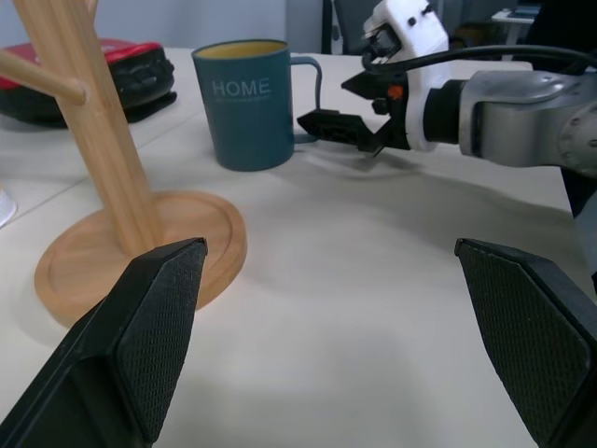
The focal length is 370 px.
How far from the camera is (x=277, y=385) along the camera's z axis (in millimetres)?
164

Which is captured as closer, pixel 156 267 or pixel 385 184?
pixel 156 267

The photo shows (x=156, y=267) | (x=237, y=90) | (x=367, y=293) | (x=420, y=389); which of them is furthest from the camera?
(x=237, y=90)

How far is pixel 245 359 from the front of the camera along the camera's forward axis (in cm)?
17.7

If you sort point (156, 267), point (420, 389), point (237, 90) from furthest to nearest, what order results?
1. point (237, 90)
2. point (420, 389)
3. point (156, 267)

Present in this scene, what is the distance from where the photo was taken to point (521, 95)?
23.0 centimetres

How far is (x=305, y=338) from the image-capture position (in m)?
0.185

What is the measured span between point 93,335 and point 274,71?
273 mm

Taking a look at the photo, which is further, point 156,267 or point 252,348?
point 252,348

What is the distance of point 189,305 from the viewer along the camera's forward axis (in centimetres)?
8.9

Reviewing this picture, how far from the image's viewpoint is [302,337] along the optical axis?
0.186 meters

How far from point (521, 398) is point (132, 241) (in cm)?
21.3

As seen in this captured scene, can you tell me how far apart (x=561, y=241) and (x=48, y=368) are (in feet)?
0.891

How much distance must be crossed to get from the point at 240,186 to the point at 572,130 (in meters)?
0.235

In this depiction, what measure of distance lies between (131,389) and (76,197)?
1.003 ft

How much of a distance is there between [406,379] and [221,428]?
0.081 metres

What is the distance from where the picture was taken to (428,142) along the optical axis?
0.289 meters

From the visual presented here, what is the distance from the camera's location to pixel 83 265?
226 millimetres

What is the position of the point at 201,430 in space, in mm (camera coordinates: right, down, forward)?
(-39, 84, 148)

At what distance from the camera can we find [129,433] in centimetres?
6.4

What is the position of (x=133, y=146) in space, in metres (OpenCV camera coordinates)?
(-0.094, -0.045, 0.210)

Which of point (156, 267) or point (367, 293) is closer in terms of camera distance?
point (156, 267)

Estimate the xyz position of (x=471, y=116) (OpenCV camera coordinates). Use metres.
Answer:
(0.118, -0.074, 0.250)
